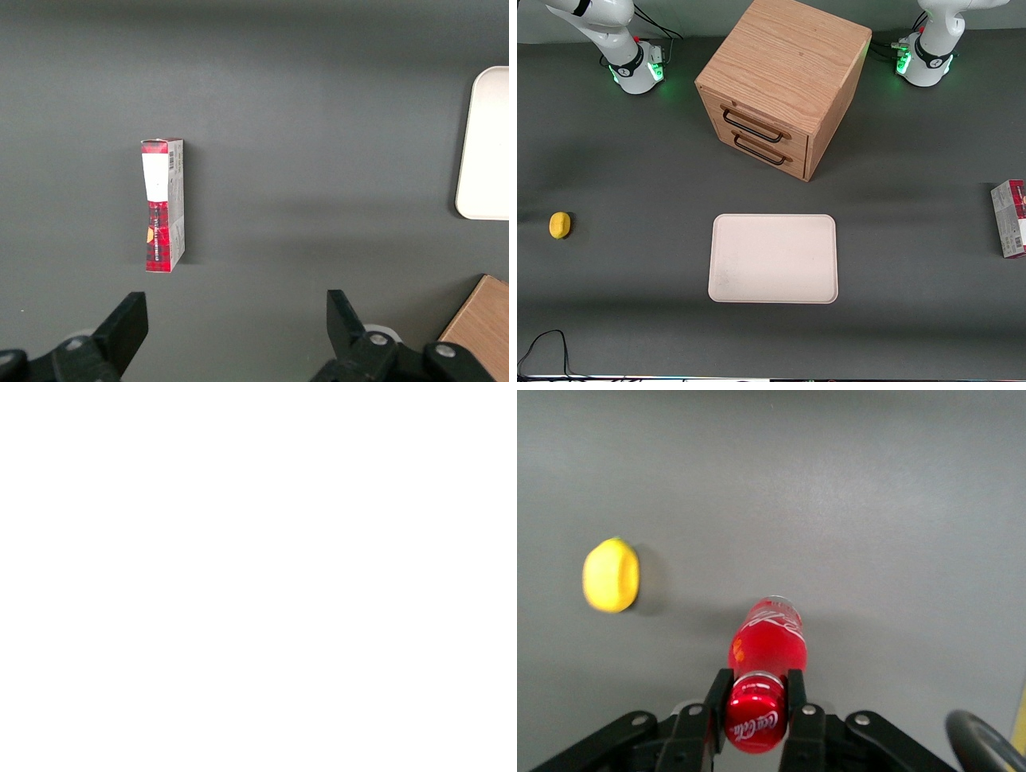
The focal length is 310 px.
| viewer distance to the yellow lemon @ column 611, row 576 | 0.332 meters. |
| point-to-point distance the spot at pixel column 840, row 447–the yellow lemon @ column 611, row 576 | 0.289 meters. |
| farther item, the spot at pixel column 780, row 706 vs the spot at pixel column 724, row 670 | The spot at pixel column 724, row 670. |
